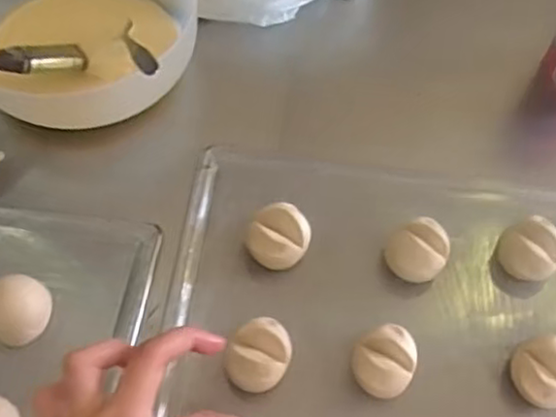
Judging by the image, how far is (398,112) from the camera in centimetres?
59.7

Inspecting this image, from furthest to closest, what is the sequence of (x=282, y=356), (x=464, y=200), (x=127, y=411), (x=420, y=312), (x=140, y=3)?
(x=140, y=3), (x=464, y=200), (x=420, y=312), (x=282, y=356), (x=127, y=411)

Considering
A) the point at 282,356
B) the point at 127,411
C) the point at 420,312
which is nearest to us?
the point at 127,411

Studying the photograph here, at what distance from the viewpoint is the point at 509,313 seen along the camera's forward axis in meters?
0.472

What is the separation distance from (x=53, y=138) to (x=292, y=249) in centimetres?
20.8

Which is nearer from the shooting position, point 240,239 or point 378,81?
point 240,239

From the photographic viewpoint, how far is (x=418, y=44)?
2.098 feet

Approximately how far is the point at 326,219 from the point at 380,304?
0.074 metres

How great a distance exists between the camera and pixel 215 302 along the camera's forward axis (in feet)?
1.531

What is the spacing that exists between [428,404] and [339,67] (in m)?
0.296

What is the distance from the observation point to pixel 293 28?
59.8cm

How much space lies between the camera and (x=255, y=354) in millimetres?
422

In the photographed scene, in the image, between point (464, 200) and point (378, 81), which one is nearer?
point (464, 200)

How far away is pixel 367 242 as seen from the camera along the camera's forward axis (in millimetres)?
502

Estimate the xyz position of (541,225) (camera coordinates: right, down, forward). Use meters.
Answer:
(0.180, 0.012, 0.466)

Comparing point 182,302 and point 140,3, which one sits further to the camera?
point 140,3

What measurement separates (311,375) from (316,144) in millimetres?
190

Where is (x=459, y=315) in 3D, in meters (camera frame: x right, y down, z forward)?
(0.125, 0.074, 0.473)

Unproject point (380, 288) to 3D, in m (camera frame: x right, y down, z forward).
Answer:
(0.072, 0.056, 0.485)

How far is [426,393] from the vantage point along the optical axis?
445mm

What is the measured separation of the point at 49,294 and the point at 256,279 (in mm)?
134

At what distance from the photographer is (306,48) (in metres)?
0.594
